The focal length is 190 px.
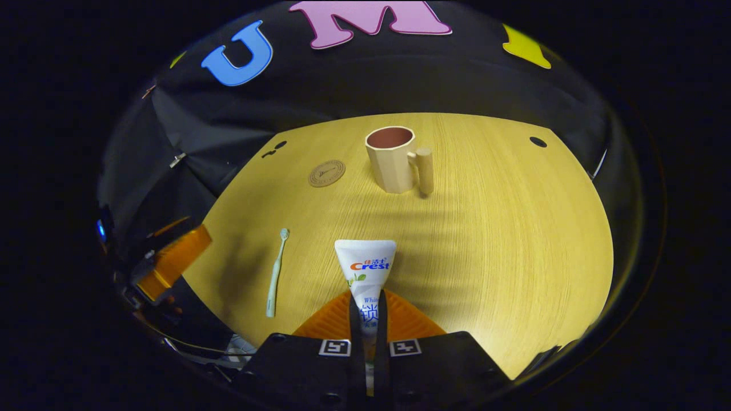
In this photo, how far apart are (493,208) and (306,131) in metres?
0.671

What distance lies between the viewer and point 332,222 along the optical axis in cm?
31.2

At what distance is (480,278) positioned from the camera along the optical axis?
7.35 inches

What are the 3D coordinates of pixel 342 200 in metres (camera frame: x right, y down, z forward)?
(-0.044, -0.022, 0.339)

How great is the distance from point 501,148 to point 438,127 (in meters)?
0.183

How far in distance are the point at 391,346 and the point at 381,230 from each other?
0.215m

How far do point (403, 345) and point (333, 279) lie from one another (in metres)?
0.196

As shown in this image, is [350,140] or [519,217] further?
[350,140]

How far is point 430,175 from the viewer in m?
0.245

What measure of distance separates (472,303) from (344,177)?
0.344m

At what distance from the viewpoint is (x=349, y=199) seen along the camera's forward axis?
1.099 feet

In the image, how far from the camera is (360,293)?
12.3 cm

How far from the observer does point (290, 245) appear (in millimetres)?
305

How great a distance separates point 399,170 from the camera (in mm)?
269

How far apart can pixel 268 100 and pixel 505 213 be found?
2.542 ft

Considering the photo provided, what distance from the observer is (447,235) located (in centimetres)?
24.0

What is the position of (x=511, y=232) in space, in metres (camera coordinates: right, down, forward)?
(0.215, 0.036, 0.207)

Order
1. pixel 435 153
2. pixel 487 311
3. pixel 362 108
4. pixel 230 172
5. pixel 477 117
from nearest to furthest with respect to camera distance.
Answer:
pixel 487 311 < pixel 435 153 < pixel 477 117 < pixel 362 108 < pixel 230 172

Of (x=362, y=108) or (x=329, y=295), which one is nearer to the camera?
(x=329, y=295)

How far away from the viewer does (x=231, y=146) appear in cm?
66.6

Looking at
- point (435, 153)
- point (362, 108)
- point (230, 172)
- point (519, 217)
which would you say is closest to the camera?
point (519, 217)

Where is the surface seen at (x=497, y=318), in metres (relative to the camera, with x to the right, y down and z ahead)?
(0.162, 0.151, 0.144)

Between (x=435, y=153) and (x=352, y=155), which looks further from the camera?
(x=352, y=155)
